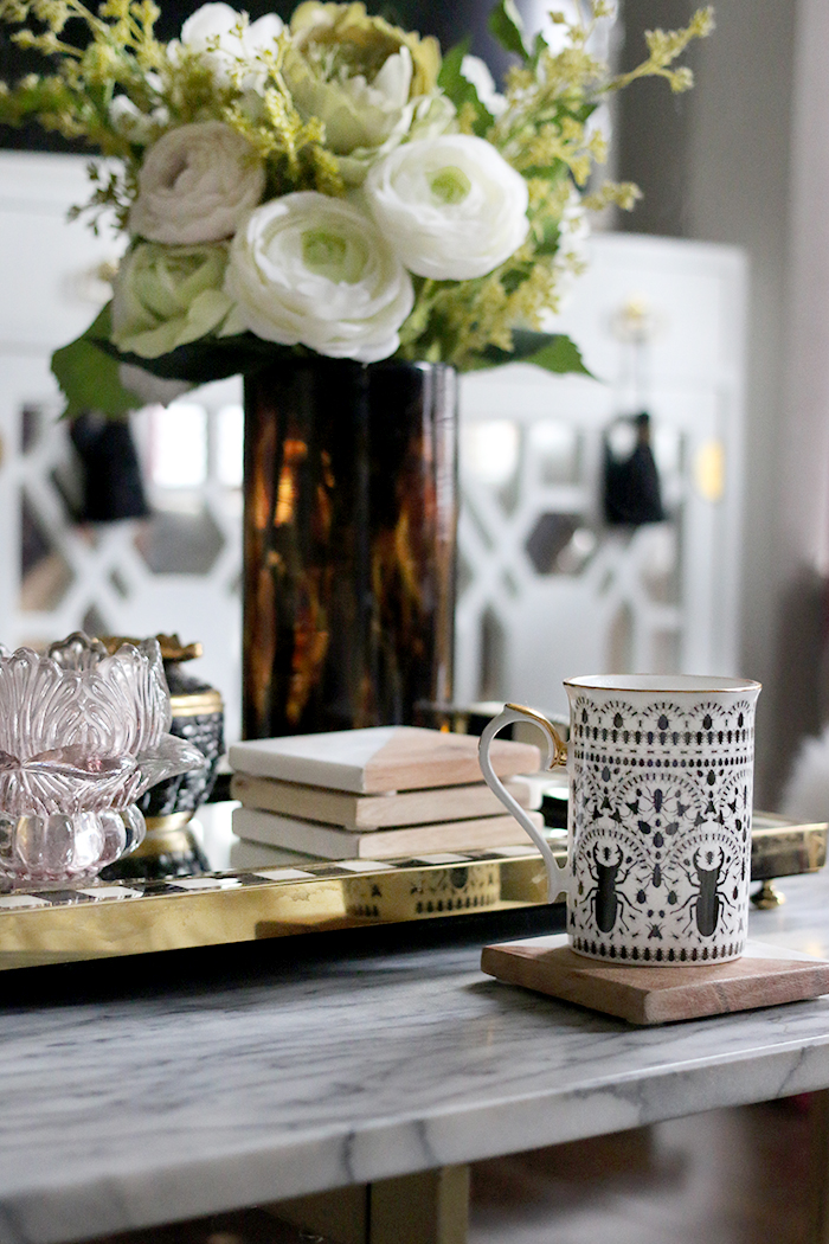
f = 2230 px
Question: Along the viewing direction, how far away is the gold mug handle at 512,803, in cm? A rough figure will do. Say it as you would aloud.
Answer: eighty-seven centimetres

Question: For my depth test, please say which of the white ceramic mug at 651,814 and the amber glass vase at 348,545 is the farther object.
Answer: the amber glass vase

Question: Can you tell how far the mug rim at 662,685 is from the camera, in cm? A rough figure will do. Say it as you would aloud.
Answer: eighty-seven centimetres

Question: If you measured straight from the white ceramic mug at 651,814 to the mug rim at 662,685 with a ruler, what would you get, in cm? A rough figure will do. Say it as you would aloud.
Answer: six centimetres

